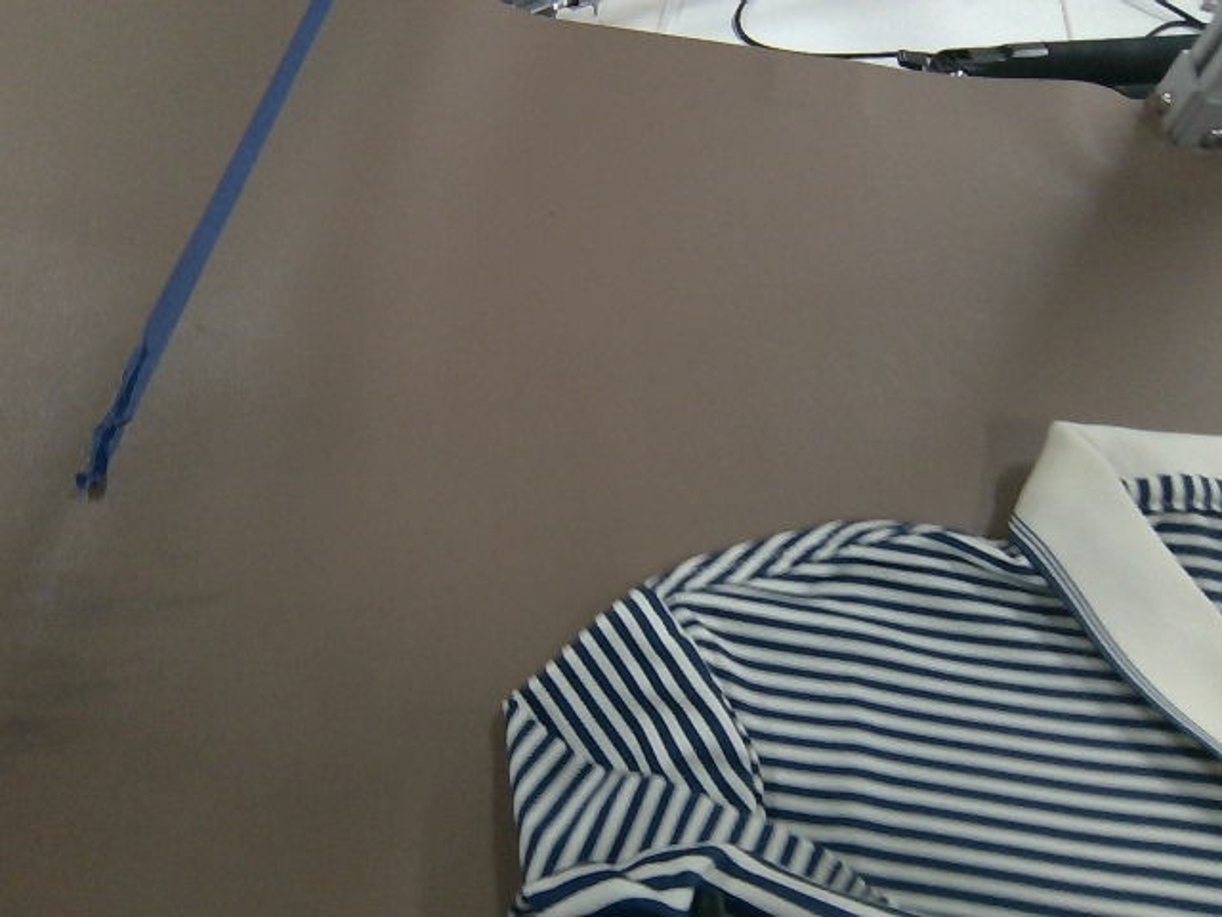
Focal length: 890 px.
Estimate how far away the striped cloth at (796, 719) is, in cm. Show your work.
True size ≈ 16.8 cm
Endpoints: (508, 719), (1169, 719)
Size in pixels = 1169 − 508 = 661 px
Distance from the camera = focal length × true size ÷ size in pixels = 890 × 16.8 ÷ 661 = 22.6 cm
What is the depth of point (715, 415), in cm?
28.1
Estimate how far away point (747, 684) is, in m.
0.229
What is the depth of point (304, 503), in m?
0.258
